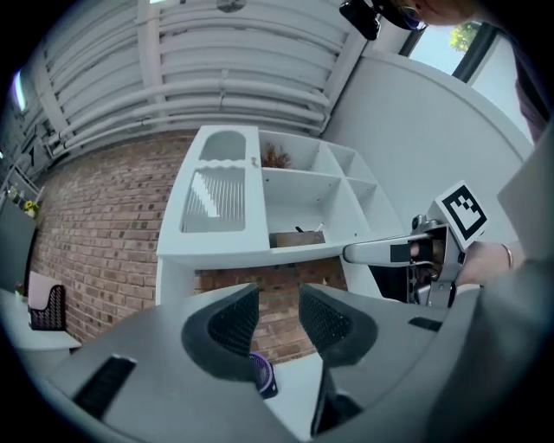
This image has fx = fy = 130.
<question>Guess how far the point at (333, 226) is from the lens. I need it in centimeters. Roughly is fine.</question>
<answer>66</answer>
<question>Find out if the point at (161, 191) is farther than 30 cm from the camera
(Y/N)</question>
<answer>Y.</answer>
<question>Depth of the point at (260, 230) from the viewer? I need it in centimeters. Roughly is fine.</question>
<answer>35</answer>
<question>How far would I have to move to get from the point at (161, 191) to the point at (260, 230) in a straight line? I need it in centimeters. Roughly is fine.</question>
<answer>78</answer>
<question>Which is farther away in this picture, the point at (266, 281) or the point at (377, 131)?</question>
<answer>point at (377, 131)</answer>
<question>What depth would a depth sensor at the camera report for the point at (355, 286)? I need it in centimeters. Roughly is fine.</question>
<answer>51</answer>
